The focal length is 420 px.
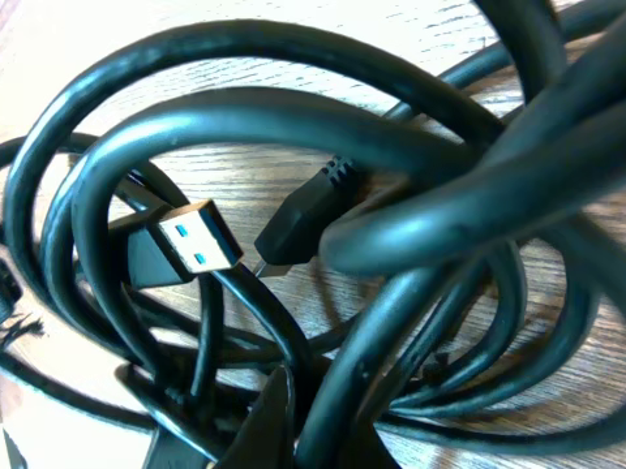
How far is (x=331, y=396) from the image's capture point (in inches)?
2.38

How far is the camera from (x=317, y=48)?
6.2cm

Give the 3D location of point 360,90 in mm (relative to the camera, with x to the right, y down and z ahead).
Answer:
(13, -40, 118)

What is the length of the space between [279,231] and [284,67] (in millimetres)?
56

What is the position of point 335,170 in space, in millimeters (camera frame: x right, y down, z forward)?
(6, -17, 114)

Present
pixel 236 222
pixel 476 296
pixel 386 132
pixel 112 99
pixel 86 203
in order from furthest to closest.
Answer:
1. pixel 112 99
2. pixel 236 222
3. pixel 476 296
4. pixel 86 203
5. pixel 386 132

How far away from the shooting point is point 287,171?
5.67 inches

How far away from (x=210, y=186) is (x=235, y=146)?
0.02 meters

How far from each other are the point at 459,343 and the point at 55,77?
293 millimetres

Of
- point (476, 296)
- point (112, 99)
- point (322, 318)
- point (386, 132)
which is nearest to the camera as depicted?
point (386, 132)

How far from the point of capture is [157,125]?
0.205ft

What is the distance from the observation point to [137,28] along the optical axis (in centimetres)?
19.4

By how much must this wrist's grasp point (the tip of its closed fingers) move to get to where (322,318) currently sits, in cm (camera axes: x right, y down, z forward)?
(0.4, -0.6, 5.0)

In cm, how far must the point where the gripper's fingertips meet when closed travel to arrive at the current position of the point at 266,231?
4.8

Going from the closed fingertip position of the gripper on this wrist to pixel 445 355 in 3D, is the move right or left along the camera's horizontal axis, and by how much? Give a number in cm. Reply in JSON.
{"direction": "right", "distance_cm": 3.6}

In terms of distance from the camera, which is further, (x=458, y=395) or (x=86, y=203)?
(x=458, y=395)

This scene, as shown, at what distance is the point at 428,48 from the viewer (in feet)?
0.34

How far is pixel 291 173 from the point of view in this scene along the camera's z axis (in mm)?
143

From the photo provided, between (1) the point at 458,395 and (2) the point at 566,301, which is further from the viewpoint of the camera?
(1) the point at 458,395

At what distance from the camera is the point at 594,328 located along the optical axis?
0.296 ft

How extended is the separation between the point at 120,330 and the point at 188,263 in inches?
1.04

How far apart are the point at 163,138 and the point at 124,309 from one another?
0.177 feet

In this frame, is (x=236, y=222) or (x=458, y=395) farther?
(x=236, y=222)

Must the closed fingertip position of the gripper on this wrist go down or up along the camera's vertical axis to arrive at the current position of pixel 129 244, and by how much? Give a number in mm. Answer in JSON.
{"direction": "up", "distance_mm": 32}

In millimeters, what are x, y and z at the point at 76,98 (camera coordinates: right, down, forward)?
(-42, -24, 74)

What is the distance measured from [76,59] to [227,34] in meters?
0.23

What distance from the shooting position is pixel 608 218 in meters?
0.09
